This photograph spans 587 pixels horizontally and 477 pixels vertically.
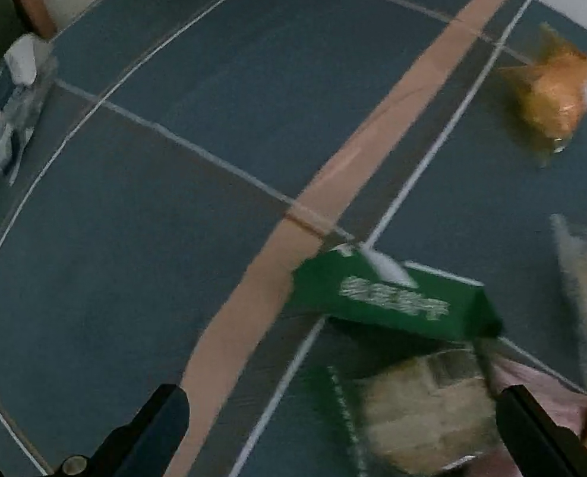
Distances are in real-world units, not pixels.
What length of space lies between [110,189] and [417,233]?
0.184 metres

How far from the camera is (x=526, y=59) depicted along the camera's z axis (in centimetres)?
23.3

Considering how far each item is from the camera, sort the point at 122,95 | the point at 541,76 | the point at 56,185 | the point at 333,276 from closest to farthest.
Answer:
the point at 333,276, the point at 541,76, the point at 56,185, the point at 122,95

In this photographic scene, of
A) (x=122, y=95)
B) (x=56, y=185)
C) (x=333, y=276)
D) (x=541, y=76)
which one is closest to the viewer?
(x=333, y=276)

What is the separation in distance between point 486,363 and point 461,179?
0.341 feet

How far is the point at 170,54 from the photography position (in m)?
0.259

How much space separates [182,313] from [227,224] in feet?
0.170

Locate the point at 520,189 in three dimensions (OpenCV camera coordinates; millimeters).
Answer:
(132, -33, 184)

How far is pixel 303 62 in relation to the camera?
0.777 ft

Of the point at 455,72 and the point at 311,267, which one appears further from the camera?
the point at 455,72

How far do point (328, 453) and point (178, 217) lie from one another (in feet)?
0.471

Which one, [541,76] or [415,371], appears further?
[541,76]

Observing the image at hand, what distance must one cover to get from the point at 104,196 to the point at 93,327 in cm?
8.1

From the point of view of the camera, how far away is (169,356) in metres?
0.166

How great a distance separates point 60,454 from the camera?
149 mm

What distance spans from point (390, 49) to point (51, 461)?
0.350 m

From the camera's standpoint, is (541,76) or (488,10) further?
(488,10)

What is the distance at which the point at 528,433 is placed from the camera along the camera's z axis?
0.068 metres

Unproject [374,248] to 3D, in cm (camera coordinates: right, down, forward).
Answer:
(4.0, 0.4, 17.8)

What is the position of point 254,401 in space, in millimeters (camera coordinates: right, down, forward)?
(-19, 74, 154)

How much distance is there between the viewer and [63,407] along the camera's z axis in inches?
6.28

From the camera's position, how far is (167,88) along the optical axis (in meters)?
0.241

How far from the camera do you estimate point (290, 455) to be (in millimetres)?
143
